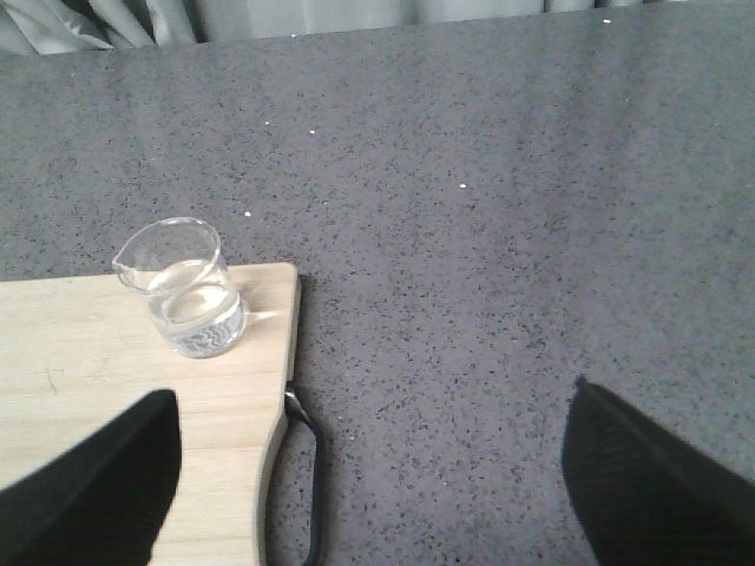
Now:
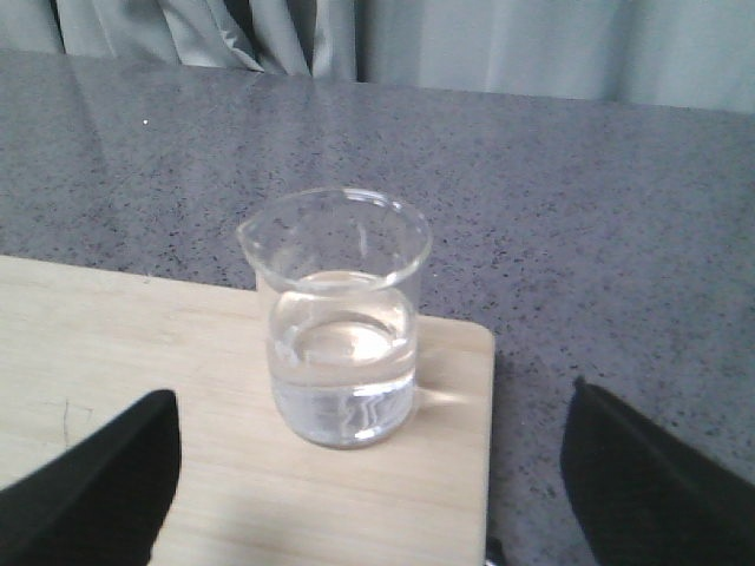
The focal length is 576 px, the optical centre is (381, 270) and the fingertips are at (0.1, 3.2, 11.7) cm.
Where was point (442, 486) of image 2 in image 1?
[263, 363]
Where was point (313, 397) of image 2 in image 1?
[185, 337]
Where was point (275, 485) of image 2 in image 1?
[175, 384]
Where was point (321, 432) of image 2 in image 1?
[195, 352]
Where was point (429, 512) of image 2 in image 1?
[256, 377]
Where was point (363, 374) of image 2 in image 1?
[210, 317]
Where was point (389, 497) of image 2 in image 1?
[236, 375]
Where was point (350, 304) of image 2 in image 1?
[192, 281]
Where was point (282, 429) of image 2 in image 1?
[174, 355]
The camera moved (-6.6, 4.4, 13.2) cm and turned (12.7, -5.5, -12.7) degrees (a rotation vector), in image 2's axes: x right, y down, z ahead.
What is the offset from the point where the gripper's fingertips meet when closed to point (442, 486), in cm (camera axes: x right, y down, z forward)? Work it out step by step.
Same point in image 1: (263, 363)
Lens distortion: small
Corrected for the turn = (263, 363) rotated by (-12.7, 5.5, 12.7) degrees = (282, 473)
Shift in x = 282 − 442 = -160 px
Pixels from centre = 282 − 381 = -99 px
Depth = (focal length × move right − pixels from centre × move ahead) ÷ shift = (576 × (-6.6) − (-99) × 13.2) ÷ (-160) = (-3801.6 − (-1306.8)) ÷ (-160) = -2494.8 ÷ (-160) = 15.6 cm
Right of the camera = (x − centre x) × depth ÷ focal length = (442 − 381) × 15.6 ÷ 576 = 1.7 cm
Down from the camera = (y − centre y) × depth ÷ focal length = (486 − 270) × 15.6 ÷ 576 = 5.8 cm
Offset = (right, down, depth) − fingertips = (1.7, 5.8, 15.6) − (0.1, 3.2, 11.7) = (1.6, 2.6, 3.9) cm
Between the fingers? no
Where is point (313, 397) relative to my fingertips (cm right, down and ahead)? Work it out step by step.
Same point in image 1: (185, 337)
Lens distortion: small
Corrected for the turn = (185, 337) rotated by (-12.7, 5.5, 12.7) degrees = (214, 427)
Shift in x = 214 − 313 = -99 px
Pixels from centre = 214 − 381 = -167 px
Depth = (focal length × move right − pixels from centre × move ahead) ÷ shift = (576 × (-6.6) − (-167) × 13.2) ÷ (-99) = (-3801.6 − (-2204.4)) ÷ (-99) = -1597.2 ÷ (-99) = 16.1 cm
Right of the camera = (x − centre x) × depth ÷ focal length = (313 − 381) × 16.1 ÷ 576 = -1.9 cm
Down from the camera = (y − centre y) × depth ÷ focal length = (397 − 270) × 16.1 ÷ 576 = 3.5 cm
Offset = (right, down, depth) − fingertips = (-1.9, 3.5, 16.1) − (0.1, 3.2, 11.7) = (-2.0, 0.3, 4.4) cm
Between the fingers? no
